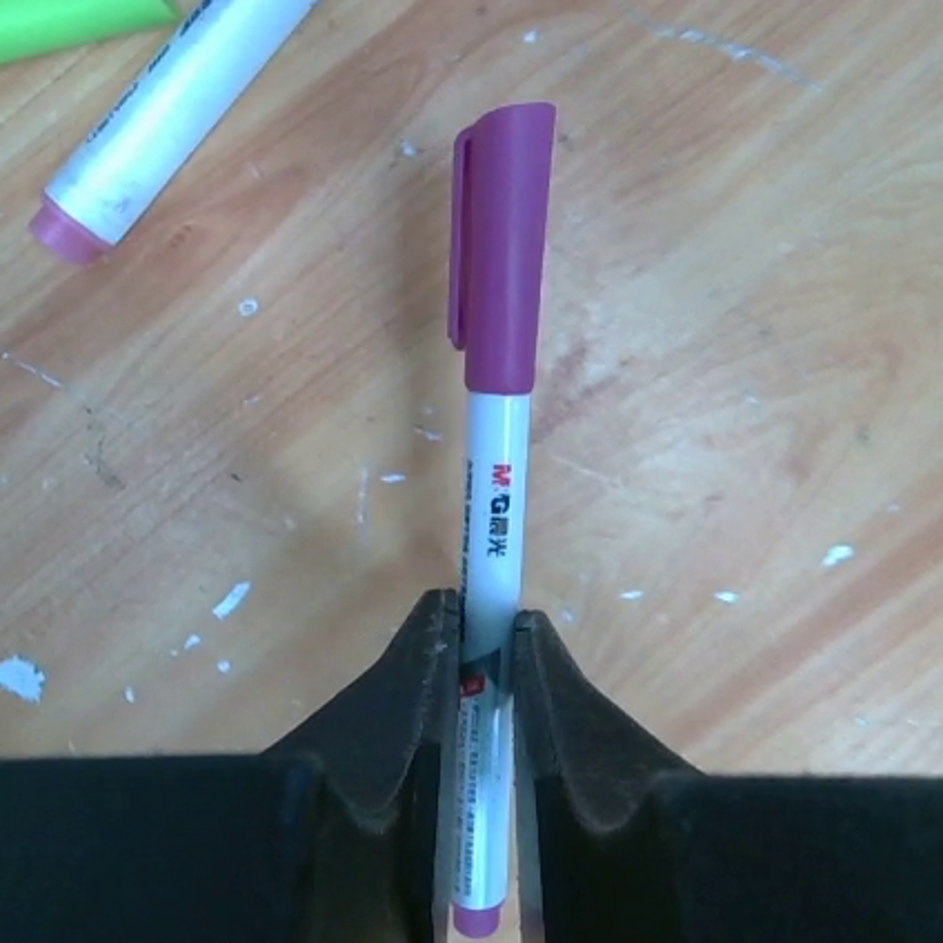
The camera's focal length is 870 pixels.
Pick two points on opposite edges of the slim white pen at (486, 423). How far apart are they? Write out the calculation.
Real span: about 13.8 cm
Edges: (455, 927), (506, 108)
Span in the image = sqrt((506 - 455)^2 + (927 - 108)^2) = 821 px
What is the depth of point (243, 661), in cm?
16.7
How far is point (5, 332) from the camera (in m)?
0.147
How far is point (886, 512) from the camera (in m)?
0.187
